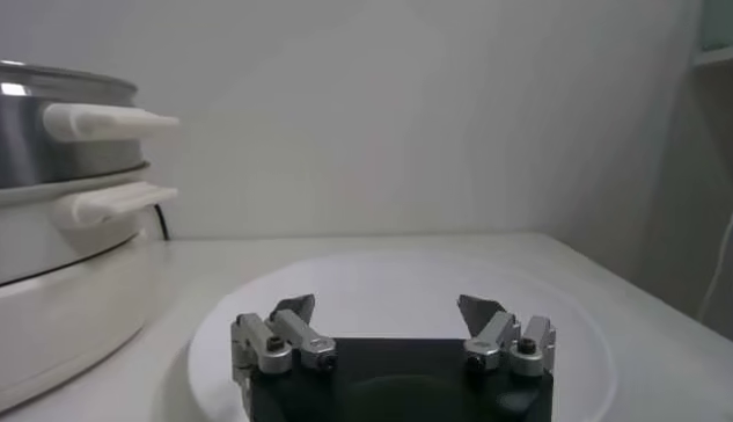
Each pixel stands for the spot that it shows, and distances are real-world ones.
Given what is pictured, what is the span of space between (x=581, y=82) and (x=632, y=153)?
15.1cm

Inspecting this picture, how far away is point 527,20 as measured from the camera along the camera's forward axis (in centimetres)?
56.8

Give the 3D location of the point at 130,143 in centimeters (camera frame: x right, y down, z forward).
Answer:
(-20.5, -5.9, 32.9)

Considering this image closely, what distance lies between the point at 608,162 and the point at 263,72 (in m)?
0.58

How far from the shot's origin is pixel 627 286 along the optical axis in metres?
0.43

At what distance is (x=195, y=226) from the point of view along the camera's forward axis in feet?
2.07

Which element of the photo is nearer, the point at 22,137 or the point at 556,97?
the point at 22,137

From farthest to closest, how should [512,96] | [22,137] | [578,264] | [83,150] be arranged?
[512,96], [578,264], [83,150], [22,137]

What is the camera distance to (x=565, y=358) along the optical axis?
10.93 inches

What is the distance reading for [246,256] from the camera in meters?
0.55

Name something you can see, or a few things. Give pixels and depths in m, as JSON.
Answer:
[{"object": "flat white plate", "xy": [389, 282], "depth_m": 0.433}]

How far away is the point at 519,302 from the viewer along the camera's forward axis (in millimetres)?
370

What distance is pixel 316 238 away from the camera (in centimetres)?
64.0

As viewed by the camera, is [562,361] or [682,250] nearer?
[562,361]

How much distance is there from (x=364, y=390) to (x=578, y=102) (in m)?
0.62

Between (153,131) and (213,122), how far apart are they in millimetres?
308

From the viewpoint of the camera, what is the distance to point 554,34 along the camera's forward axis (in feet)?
1.88

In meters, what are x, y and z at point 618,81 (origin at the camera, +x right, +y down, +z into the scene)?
(0.400, -0.204, 0.593)
